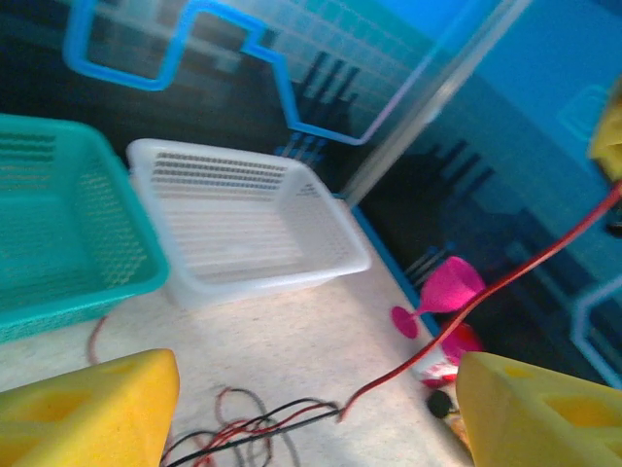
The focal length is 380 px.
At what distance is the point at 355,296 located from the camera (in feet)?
2.399

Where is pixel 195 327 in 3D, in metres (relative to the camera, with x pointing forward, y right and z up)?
(0.499, -0.152, -0.125)

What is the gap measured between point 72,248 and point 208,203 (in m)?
0.232

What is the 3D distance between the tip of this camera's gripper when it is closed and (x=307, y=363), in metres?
0.494

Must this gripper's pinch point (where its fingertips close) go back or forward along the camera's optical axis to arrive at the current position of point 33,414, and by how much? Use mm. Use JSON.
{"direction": "back", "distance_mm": 26}

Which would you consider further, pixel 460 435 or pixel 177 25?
pixel 460 435

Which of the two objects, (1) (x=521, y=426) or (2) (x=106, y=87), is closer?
(1) (x=521, y=426)

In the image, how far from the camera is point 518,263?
0.720 metres

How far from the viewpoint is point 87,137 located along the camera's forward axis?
18.69 inches

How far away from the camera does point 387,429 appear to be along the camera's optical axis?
0.558m

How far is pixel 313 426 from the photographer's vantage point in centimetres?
49.6

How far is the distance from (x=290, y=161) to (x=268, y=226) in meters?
0.131

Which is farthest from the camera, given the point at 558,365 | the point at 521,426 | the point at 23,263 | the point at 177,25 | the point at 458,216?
the point at 458,216

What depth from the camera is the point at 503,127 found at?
0.740 meters

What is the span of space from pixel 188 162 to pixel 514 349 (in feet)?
2.243

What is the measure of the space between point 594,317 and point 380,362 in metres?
0.369

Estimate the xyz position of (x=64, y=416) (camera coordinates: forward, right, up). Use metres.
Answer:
(0.069, -0.046, -0.034)

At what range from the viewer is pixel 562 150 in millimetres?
668

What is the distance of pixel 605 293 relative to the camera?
62.1 cm

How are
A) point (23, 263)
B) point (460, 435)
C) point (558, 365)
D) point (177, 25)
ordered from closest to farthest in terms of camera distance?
point (23, 263) → point (177, 25) → point (460, 435) → point (558, 365)

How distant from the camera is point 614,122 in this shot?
145mm

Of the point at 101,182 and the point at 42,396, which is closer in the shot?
the point at 42,396

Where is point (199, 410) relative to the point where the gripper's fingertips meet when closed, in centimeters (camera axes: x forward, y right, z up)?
(33.8, -12.9, -16.9)

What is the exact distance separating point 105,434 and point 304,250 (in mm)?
652

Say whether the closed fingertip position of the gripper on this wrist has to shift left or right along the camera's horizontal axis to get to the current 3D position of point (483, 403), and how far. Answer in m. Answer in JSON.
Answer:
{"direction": "right", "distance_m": 0.036}

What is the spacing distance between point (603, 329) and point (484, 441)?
0.715 metres

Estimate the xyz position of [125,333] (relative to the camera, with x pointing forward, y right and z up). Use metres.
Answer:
(0.443, -0.218, -0.118)
